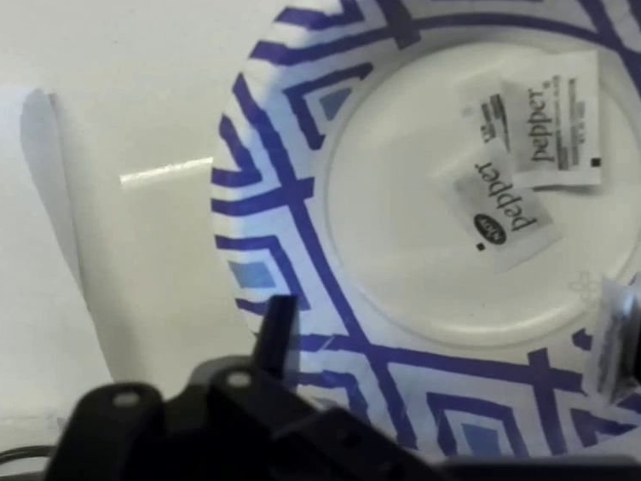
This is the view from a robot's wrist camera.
Prompt: How wide do my fingers need to spread to hold the white printed packet near (500, 214)? (Unit: m)
Response: 0.022 meters.

Prompt: Give the 3D distance separating the white printed packet near (500, 214) and the white plate near (447, 342). (Unit: m)
Response: 0.047 meters.

Prompt: Guess how far the white printed packet near (500, 214) is from the lens. (Unit: m)
Response: 0.195 meters.

